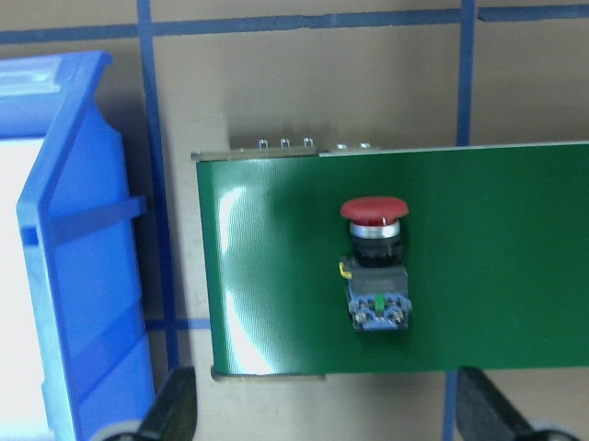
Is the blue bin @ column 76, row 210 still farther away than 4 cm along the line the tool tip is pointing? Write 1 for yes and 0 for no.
1
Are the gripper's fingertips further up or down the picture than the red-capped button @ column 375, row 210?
down
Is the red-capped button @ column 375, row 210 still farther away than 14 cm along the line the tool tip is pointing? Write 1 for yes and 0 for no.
0
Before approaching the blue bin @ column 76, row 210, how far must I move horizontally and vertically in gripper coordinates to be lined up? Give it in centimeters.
left 14.4 cm, up 5.3 cm
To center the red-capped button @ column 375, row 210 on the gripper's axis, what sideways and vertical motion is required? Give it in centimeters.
right 3.5 cm, up 5.3 cm
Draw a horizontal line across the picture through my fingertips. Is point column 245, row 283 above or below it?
above
